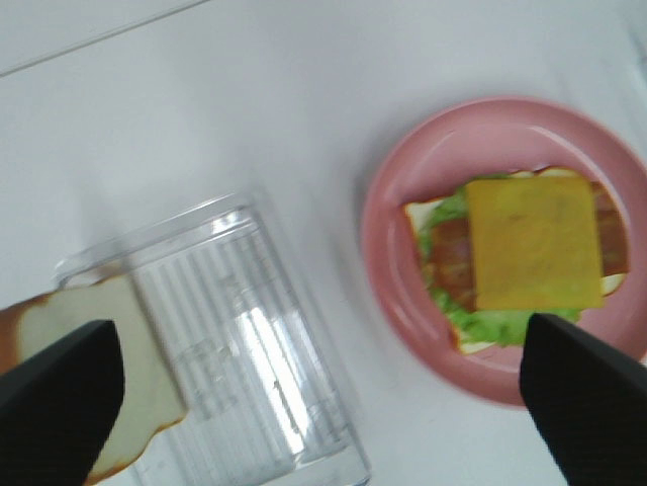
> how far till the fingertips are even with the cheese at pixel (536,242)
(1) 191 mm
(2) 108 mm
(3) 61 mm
(1)
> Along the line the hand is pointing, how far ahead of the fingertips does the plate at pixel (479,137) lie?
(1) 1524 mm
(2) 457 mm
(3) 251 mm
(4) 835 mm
(3)
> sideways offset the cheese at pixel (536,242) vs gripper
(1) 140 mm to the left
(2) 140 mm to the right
(2)
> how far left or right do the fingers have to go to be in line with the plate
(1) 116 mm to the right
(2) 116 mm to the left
(1)
